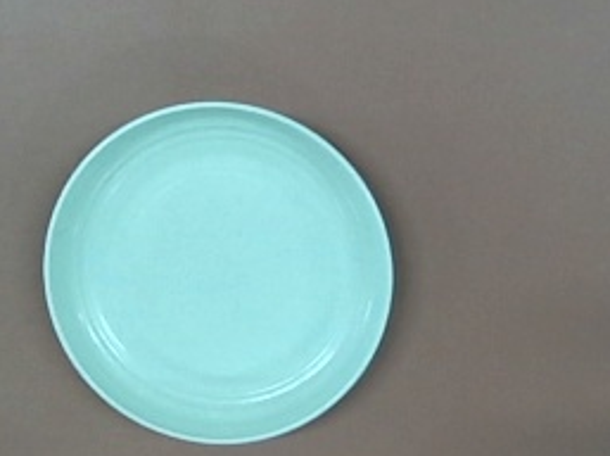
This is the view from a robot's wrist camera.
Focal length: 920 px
> Please work out how wide the green plate at (214, 245) is. In m, please. Number only.
0.198
